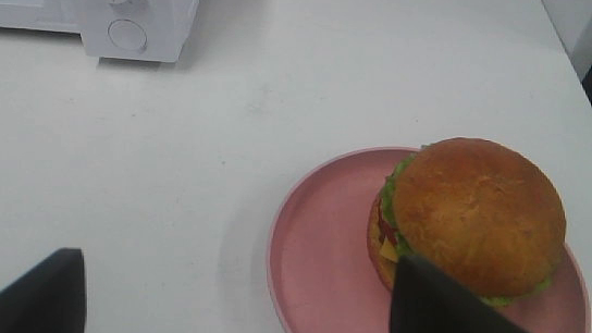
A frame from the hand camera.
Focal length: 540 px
L/R offset from the gripper to the pink plate seen at (320, 268)	6.0 centimeters right
the burger seen at (471, 218) side relative to gripper (left/right)	Right
fingertip approach offset of the burger seen at (471, 218)	15.9 centimeters
